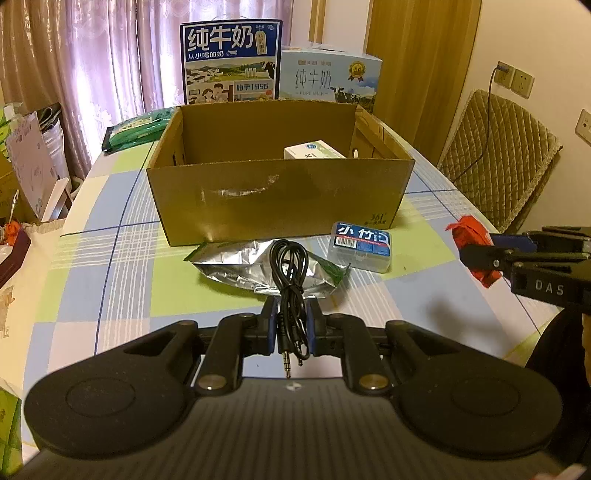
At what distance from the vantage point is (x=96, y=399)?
0.044 metres

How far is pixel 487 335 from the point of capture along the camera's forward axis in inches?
11.55

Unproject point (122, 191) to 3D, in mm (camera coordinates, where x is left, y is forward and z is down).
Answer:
(330, 448, -90)

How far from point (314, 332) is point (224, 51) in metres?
0.627

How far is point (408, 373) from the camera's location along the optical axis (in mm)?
68

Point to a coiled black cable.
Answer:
[290, 273]

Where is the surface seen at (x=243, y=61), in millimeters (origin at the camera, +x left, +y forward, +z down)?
(119, 532, -403)

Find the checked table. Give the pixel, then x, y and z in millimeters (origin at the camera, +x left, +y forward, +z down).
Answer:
(110,266), at (263, 329, 40)

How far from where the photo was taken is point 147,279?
1.058ft

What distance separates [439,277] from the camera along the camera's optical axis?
1.197ft

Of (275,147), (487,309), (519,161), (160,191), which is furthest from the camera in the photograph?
(519,161)

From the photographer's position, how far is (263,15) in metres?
1.117

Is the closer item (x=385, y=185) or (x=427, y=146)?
(x=385, y=185)

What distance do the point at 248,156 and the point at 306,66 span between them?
0.937 ft

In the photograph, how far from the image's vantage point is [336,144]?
0.535 meters

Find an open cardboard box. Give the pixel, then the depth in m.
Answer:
(280,199), 0.343 m

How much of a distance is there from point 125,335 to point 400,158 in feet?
1.398

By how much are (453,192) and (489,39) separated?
785mm

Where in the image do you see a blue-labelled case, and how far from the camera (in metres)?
(360, 245), 0.354 metres

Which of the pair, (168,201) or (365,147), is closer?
(168,201)

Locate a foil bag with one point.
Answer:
(251,273)

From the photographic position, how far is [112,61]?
100.7cm
